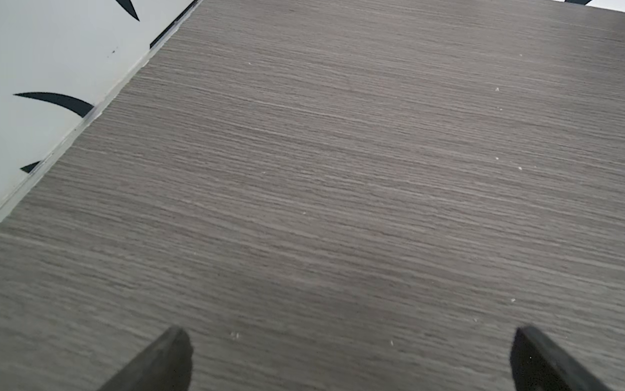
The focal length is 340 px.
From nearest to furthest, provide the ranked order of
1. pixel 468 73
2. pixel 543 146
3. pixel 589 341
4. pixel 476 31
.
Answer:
pixel 589 341 < pixel 543 146 < pixel 468 73 < pixel 476 31

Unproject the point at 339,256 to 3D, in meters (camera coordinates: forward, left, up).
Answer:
(0.180, -0.016, -0.029)

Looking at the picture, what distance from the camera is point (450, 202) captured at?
0.196m

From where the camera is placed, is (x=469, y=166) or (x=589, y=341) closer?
(x=589, y=341)

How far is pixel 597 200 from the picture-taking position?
19.4 centimetres

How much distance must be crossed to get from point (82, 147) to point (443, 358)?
24.6cm

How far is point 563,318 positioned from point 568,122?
0.148m

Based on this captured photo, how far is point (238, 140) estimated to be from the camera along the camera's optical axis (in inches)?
9.02

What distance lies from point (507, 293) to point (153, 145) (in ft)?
0.746

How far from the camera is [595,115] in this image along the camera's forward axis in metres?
0.236

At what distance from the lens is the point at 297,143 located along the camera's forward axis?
0.225 metres

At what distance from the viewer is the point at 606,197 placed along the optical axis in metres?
0.195

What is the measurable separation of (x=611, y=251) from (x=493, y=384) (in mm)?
104

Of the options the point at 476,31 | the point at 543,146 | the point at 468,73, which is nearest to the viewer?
the point at 543,146

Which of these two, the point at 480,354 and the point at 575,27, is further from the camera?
the point at 575,27

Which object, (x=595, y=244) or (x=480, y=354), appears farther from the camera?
(x=595, y=244)

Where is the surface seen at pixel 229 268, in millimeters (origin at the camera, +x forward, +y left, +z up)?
(180, 41, -34)

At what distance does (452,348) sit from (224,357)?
10.2 cm

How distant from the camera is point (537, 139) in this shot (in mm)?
223

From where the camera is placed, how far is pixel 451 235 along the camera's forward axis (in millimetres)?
184

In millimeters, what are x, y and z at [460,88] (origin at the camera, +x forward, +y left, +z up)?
(254, -120, 81)

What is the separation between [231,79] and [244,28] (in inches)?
2.87

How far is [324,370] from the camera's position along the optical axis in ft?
0.499
